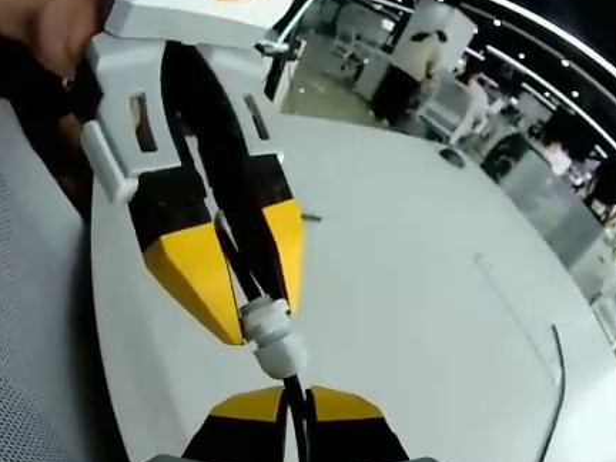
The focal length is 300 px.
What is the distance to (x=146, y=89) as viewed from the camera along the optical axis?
86mm

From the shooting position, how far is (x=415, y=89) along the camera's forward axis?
3108 millimetres

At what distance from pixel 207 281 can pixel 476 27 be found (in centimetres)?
580.7

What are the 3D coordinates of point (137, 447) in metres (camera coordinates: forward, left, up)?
(0.151, 0.121, -0.157)

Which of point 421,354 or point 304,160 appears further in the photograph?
point 304,160

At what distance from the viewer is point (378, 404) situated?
24.9 cm

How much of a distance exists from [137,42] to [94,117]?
34 millimetres

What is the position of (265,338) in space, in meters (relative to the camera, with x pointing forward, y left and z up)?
(0.103, 0.015, -0.039)

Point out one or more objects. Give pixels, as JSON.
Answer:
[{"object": "thin black cable", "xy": [301, 459]}]

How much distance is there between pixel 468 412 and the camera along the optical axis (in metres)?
0.270

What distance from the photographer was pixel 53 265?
8.06 inches

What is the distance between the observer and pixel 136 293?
0.786 ft

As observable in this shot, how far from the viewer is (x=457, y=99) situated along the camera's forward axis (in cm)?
237.5

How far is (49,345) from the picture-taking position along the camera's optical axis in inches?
6.34

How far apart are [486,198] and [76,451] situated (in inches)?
40.61

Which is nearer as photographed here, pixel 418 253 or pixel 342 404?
pixel 342 404

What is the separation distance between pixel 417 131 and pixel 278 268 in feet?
10.698

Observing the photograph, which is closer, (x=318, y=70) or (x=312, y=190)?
(x=312, y=190)
